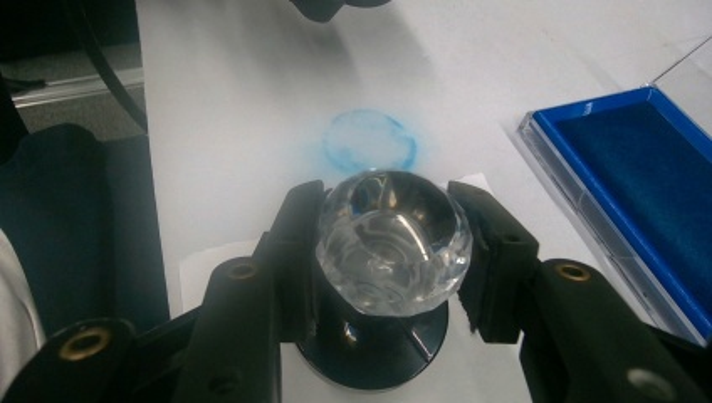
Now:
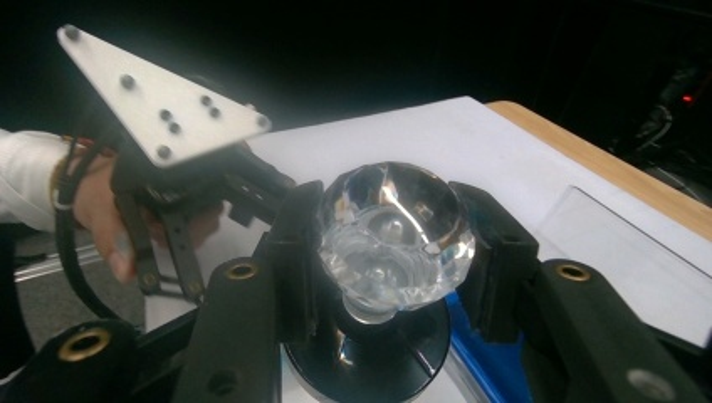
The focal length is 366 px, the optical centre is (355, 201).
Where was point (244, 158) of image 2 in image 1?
out of view
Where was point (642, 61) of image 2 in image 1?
out of view
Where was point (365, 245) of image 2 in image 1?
moved
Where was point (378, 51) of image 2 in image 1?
out of view
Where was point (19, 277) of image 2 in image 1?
[19, 103]
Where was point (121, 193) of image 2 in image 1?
out of view
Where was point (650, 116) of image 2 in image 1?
out of view
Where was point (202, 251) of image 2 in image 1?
[219, 27]
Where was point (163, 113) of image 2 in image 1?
out of view
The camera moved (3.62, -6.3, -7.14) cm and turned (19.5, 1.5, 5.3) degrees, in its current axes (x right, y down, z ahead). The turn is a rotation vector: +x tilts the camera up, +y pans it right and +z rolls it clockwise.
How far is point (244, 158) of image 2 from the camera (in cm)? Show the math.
In image 1: out of view, so can't triangulate
Depth by eye ≈ 23.4 cm
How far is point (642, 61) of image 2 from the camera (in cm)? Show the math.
In image 1: out of view, so can't triangulate
Depth by eye ≈ 118.9 cm
